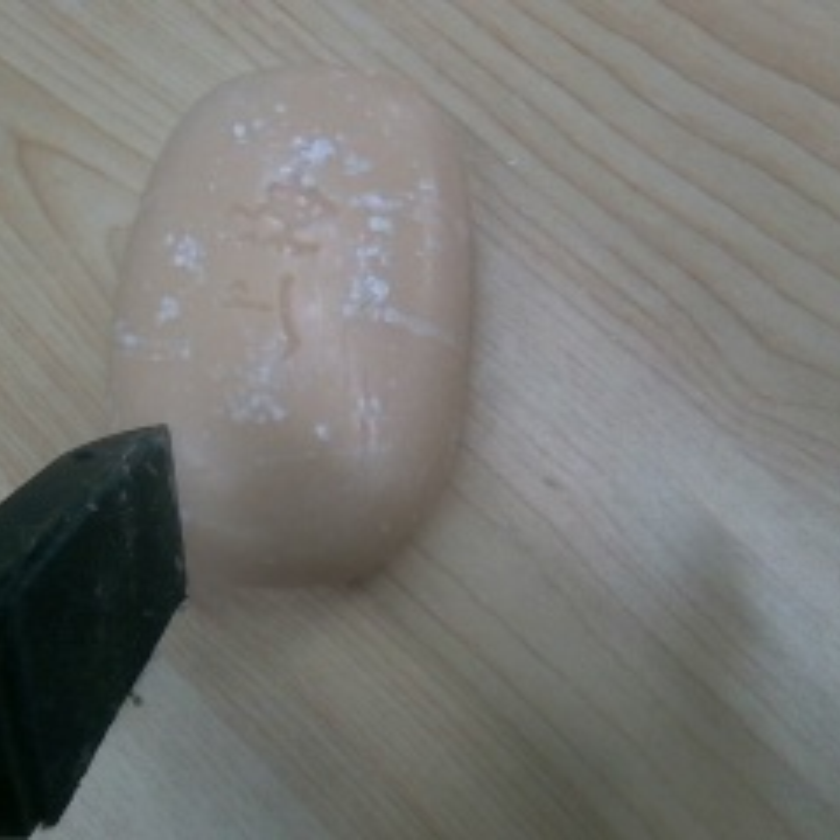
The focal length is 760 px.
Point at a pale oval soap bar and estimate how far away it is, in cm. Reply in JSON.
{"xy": [292, 302], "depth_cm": 11.3}
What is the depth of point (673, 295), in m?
0.139
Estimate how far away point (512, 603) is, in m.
0.125
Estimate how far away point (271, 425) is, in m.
0.109
